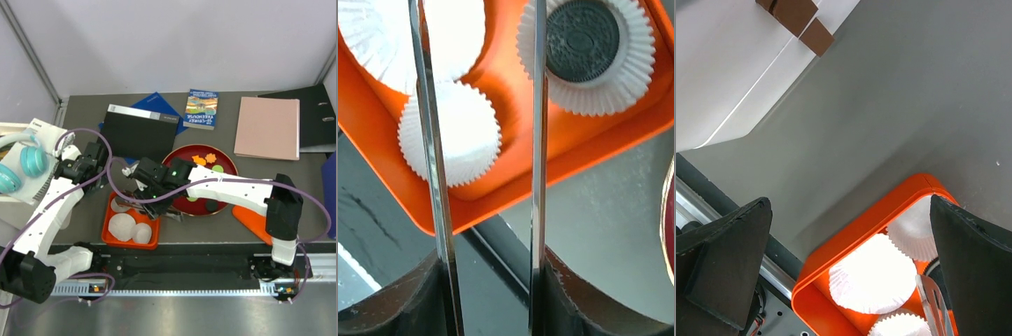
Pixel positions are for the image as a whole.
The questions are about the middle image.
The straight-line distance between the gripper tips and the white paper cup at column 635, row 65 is 13.0cm.
